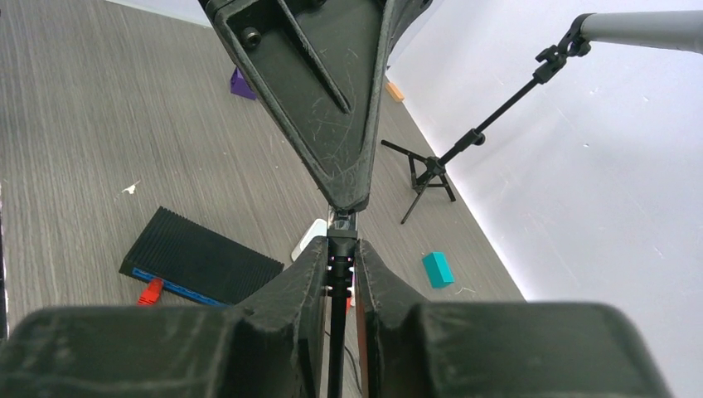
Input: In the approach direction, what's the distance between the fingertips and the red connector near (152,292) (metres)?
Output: ~0.059 metres.
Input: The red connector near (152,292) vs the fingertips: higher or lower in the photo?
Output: Lower.
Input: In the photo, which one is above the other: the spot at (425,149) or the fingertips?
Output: The spot at (425,149).
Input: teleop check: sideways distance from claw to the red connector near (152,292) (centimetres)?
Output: 16.7 centimetres left.
